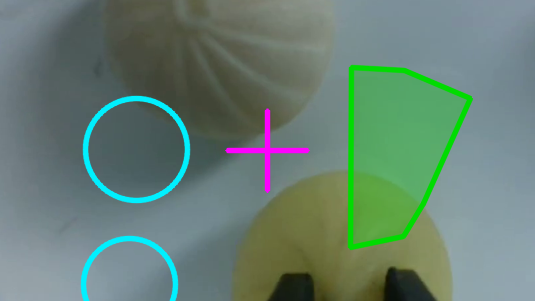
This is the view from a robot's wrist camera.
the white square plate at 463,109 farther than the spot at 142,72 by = 3.1 cm
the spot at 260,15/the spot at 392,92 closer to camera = the spot at 260,15
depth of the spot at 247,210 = 16.0 cm
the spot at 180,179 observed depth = 16.0 cm
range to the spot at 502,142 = 15.3 cm
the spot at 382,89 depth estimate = 15.4 cm
